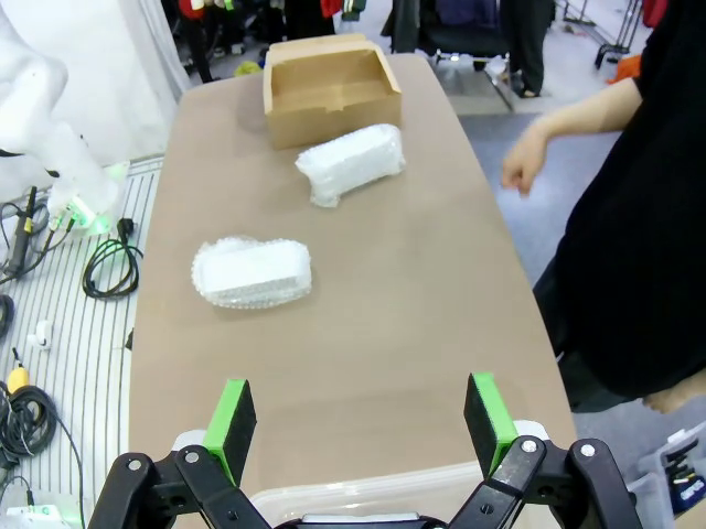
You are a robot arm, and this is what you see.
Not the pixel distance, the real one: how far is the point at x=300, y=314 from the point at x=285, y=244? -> ~4.2 in
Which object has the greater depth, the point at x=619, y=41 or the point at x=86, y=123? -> the point at x=619, y=41
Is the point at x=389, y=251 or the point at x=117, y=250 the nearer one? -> the point at x=389, y=251
